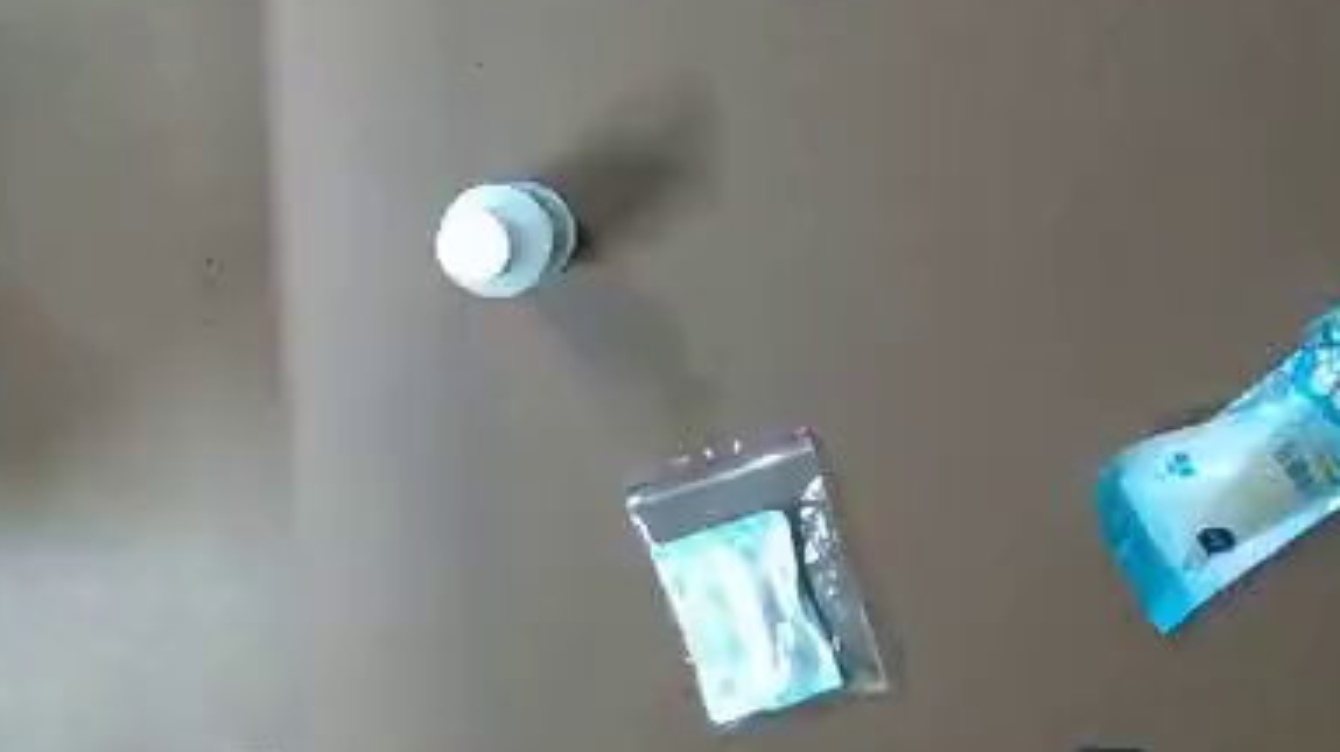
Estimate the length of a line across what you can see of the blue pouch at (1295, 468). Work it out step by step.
Physical size ≈ 7.0 cm
Opposite edges: (1243, 389), (1328, 518)
Apparent size = √((1328 − 1243)² + (518 − 389)²) = 154 px
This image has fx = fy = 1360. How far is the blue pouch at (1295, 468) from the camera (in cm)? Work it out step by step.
Distance = focal length × physical size / apparent size = 1360 × 7.0 / 154 = 61.8 cm
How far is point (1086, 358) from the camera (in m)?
0.605
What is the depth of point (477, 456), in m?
0.621
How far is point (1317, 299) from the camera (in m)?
0.599
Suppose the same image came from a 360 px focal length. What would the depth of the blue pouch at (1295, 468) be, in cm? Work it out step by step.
Distance = focal length × physical size / apparent size = 360 × 7.0 / 154 = 16.4 cm
